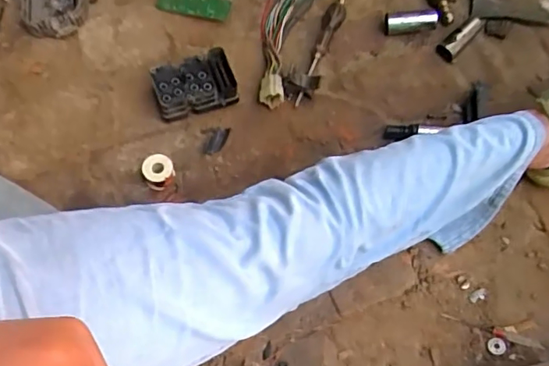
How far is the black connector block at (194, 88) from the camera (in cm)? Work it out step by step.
Edges: (155, 100), (233, 73)
Physical size ≈ 12.5 cm
Size in the image = √((233 - 155)² + (100 - 73)²) = 83 px
Focal length ≈ 540 px
Distance = focal length · physical size / size in the image = 540 · 12.5 / 83 = 81.3 cm
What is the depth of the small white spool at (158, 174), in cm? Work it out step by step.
Edges: (158, 153), (159, 191)
Physical size ≈ 5.4 cm
Size in the image = √((159 - 158)² + (191 - 153)²) = 38 px
Distance = focal length · physical size / size in the image = 540 · 5.4 / 38 = 76.7 cm
